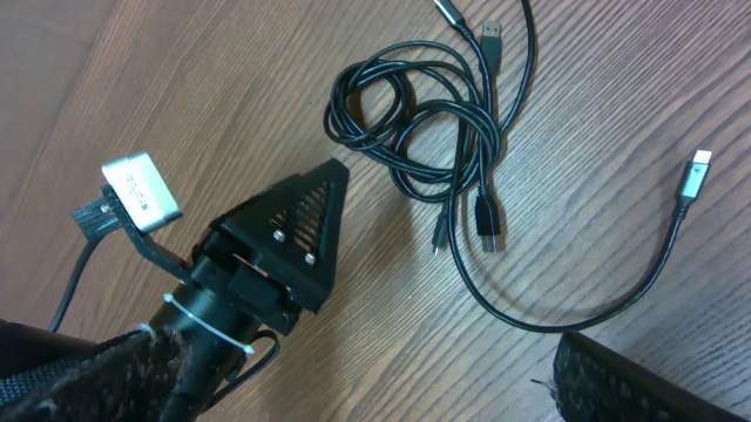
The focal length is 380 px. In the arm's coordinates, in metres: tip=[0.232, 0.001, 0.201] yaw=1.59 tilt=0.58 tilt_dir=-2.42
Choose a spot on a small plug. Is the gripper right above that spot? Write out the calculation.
Small plug: at (486, 209)
Where the gripper would land: (481, 255)
Offset right in the image ~ 0.004 m
Offset up in the image ~ 0.035 m
Image right, in the arm's axes = (cos(yaw), sin(yaw)) = (cos(1.59), sin(1.59)) = (-0.019, 1.000)
Image up, in the arm's axes = (-sin(yaw), cos(yaw)) = (-1.000, -0.019)
Move = offset right * image right + offset up * image up = 0.004 * (-0.019, 1.000) + 0.035 * (-1.000, -0.019) = (-0.035, 0.003) m
Goal = tip + move = (0.232, 0.001) + (-0.035, 0.003) = (0.197, 0.004) m
Distance to move = sqrt((-0.035)**2 + 0.003**2) = 0.035 m
Lined up (within 0.02 m)? 0.035 >= 0.02, so no
